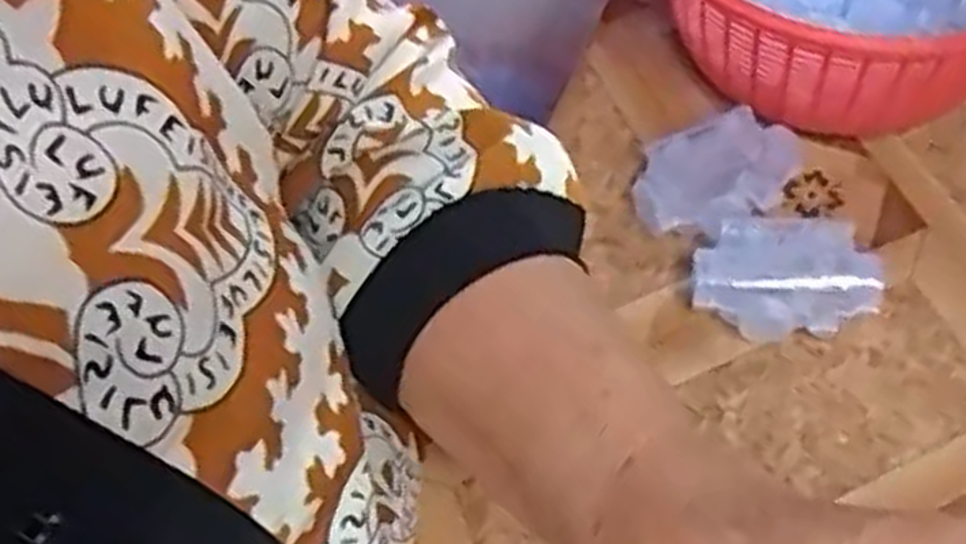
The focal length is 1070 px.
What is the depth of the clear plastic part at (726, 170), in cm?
45.1
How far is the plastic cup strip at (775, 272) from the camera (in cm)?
41.4
